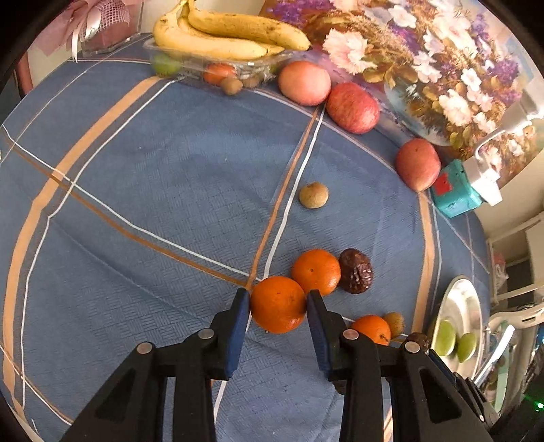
> If the orange at (278,300) and the small brown fruit at (314,195) were lined up directly in front of the lens without changing how far each is from it, which would stay fully visible, the small brown fruit at (314,195) or the orange at (278,300)?
Options: the orange | the small brown fruit
the orange
> If the gripper ignored the item closer to the image's top edge, which of the orange at (278,300) or the small brown fruit at (314,195) would it pick?
Options: the small brown fruit | the orange
the orange
> For an observer way out past the orange at (278,300) and the small brown fruit at (314,195), facing the camera, which would be the background object, the orange at (278,300) or the small brown fruit at (314,195)?
Options: the orange | the small brown fruit
the orange
> Suppose the image is rotated 180 degrees. Which of the small brown nut at (356,269) or the small brown fruit at (314,195) would end up nearer the top edge?
Options: the small brown fruit | the small brown nut
the small brown nut
